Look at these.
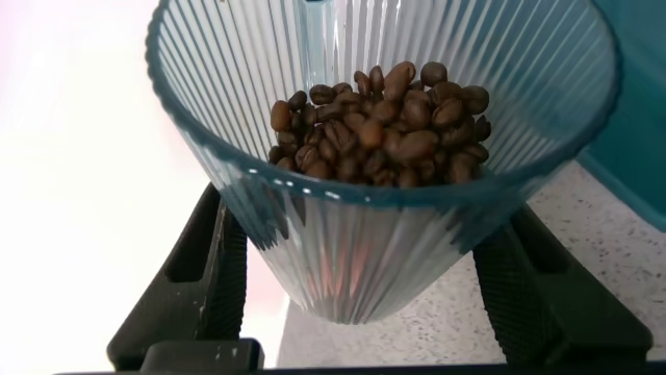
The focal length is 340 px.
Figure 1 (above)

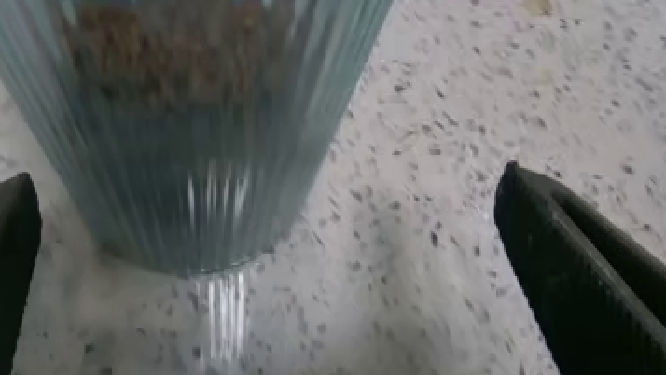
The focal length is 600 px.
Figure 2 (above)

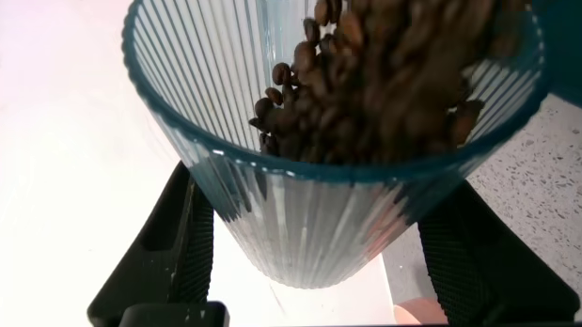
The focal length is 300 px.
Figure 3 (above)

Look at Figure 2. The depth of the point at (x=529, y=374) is 6.4 inches.
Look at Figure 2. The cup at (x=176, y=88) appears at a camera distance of 3.5 inches.
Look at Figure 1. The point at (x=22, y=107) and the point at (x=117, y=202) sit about 4.6 inches from each other.
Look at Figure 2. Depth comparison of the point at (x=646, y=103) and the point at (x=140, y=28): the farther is the point at (x=646, y=103).
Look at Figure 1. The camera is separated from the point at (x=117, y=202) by 14.1 inches.
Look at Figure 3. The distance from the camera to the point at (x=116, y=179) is 16.8 inches.
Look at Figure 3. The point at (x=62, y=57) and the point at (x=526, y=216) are 20.6 inches apart.
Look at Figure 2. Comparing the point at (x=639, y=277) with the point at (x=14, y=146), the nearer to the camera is the point at (x=639, y=277).
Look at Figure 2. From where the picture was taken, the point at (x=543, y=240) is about 4.4 inches away.
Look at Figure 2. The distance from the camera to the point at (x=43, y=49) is 3.2 inches.
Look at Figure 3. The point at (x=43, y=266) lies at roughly 17.0 inches from the camera.
